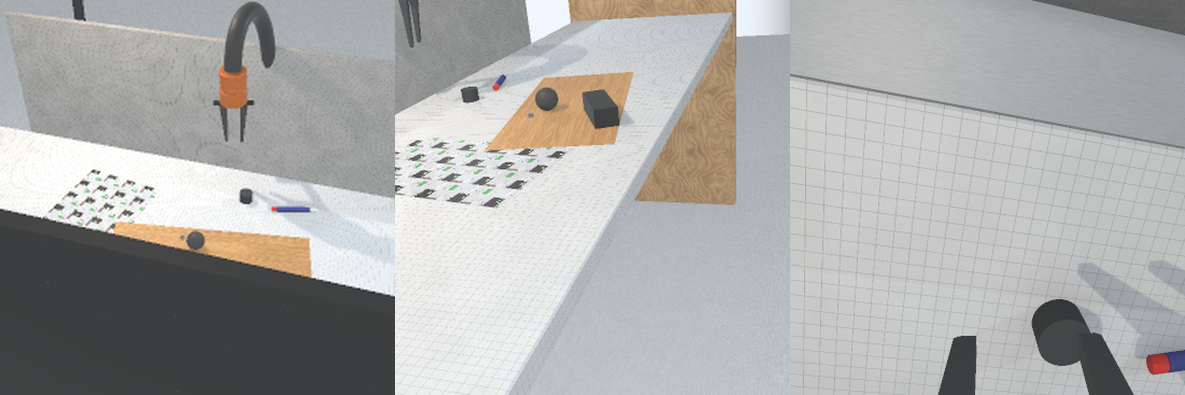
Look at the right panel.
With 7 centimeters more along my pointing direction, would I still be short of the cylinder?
Yes
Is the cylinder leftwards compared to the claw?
No
